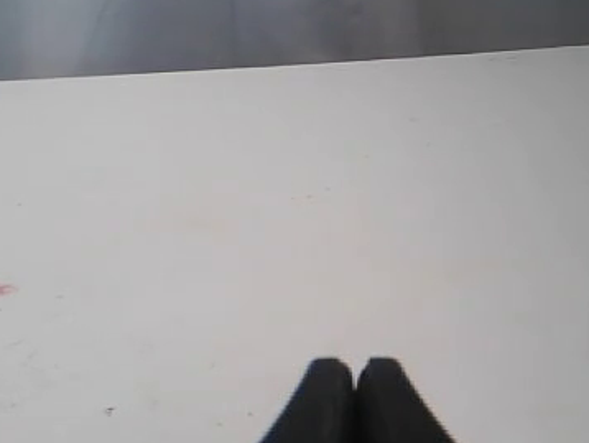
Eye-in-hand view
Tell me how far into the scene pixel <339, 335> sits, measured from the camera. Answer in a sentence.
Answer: The distance between the camera and pixel <339, 335> comes out to 40.2 centimetres.
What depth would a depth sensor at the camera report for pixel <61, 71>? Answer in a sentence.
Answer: Measured from the camera, pixel <61, 71> is 88.4 centimetres away.
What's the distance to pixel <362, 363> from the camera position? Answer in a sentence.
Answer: The image puts pixel <362, 363> at a depth of 38.5 centimetres.
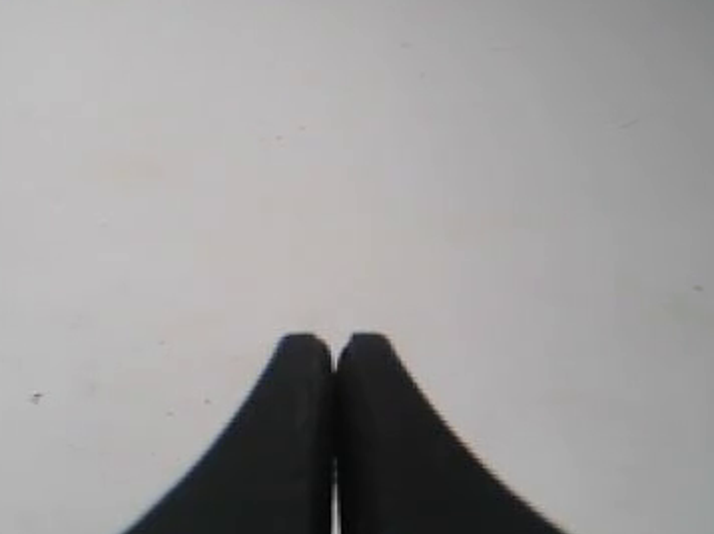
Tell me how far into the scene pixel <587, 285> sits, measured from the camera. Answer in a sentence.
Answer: The distance between the camera and pixel <587, 285> comes out to 41.0 centimetres.
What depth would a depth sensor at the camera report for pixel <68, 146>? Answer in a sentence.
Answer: Measured from the camera, pixel <68, 146> is 50.8 centimetres away.
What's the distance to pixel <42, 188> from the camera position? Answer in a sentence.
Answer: The image puts pixel <42, 188> at a depth of 47.9 centimetres.
